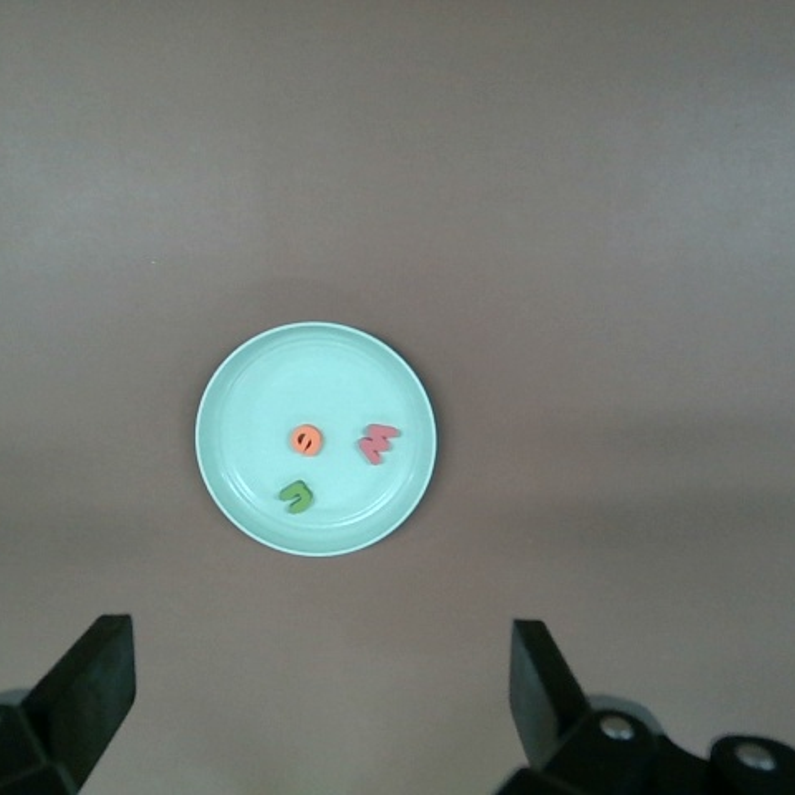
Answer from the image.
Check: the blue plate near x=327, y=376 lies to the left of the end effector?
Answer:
Yes.
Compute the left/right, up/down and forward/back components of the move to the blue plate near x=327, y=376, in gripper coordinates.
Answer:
Left: 0.021 meters, up: 0.036 meters, forward: 0.376 meters.
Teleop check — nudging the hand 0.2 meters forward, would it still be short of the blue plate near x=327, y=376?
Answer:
Yes.
